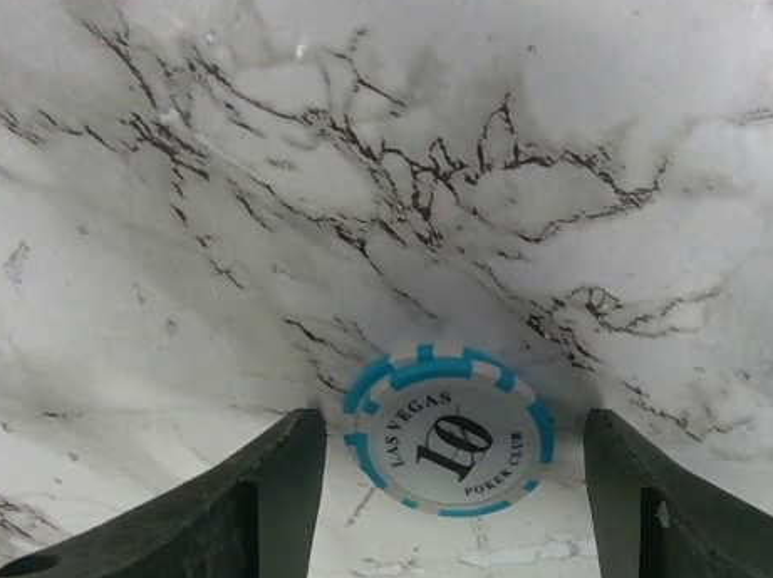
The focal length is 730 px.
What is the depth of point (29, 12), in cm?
11.1
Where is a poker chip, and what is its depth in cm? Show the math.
Pixel: (450, 439)
Opposite edges: (358, 378), (538, 483)
Span in pixels = √((538 − 358)² + (483 − 378)²) = 208 px
Actual span ≈ 4.6 cm
Distance from the camera = focal length × actual span ÷ span in pixels = 730 × 4.6 ÷ 208 = 16.1 cm
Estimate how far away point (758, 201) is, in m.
0.124
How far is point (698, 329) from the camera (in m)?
0.138
